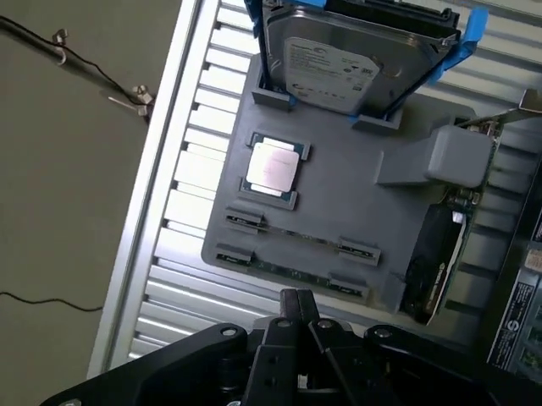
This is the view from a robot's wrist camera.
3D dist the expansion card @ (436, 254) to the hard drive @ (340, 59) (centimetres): 15.6
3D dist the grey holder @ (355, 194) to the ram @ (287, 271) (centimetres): 9.7
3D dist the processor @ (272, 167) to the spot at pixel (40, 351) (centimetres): 138.1
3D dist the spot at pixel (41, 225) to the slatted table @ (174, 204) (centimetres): 113.4
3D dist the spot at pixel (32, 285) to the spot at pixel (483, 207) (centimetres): 143.1
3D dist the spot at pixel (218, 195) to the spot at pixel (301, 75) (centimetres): 13.8
